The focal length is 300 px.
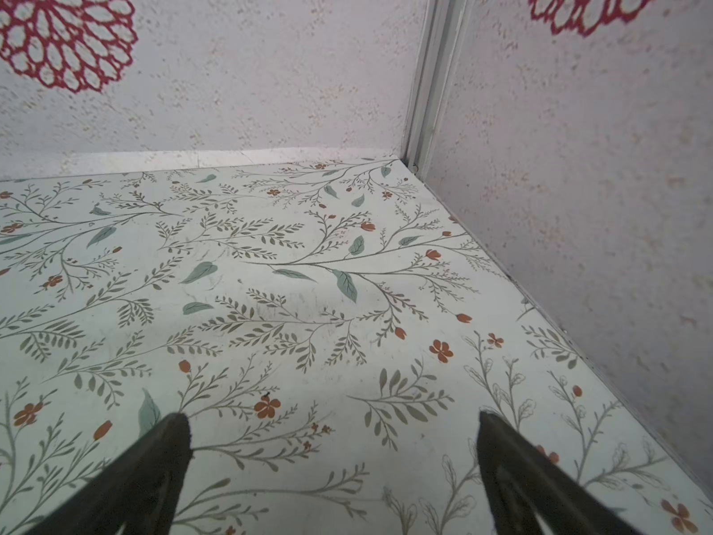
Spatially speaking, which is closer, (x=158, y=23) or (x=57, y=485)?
(x=57, y=485)

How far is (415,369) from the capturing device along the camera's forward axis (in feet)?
0.70

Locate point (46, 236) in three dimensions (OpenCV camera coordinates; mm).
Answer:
(-300, -28, 266)

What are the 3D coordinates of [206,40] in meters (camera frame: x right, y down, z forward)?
(-0.185, -0.261, 0.348)

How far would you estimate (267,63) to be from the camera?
0.38 meters

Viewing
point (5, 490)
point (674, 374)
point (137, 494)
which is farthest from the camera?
point (674, 374)

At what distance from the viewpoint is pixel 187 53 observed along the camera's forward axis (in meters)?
0.35

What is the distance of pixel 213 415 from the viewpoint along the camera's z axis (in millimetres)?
176

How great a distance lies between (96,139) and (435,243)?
17.92 inches

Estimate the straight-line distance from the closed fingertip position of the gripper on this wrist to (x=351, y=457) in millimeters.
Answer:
93

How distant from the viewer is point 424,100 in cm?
45.0

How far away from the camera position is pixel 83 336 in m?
0.20

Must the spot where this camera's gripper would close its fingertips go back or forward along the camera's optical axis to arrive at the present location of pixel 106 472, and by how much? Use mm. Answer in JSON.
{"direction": "back", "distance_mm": 30}

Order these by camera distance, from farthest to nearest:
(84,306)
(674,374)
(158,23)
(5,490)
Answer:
1. (158,23)
2. (674,374)
3. (84,306)
4. (5,490)

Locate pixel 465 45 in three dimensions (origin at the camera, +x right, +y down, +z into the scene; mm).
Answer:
(141, -271, 396)

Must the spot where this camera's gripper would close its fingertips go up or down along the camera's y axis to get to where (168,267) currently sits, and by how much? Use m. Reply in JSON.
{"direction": "up", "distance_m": 0.048}

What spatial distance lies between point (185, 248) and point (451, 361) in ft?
0.82

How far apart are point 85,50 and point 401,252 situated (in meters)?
0.42

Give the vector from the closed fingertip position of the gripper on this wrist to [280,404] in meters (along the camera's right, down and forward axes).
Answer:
(-0.040, 0.032, 0.092)

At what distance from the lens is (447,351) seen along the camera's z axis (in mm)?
228

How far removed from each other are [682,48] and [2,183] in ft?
2.12

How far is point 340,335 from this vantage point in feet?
0.74

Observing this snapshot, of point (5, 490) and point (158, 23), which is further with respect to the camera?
point (158, 23)

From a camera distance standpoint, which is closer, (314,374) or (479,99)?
(314,374)

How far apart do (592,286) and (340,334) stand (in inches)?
9.29

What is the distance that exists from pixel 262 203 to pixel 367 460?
0.888ft

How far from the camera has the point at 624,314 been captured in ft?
0.88
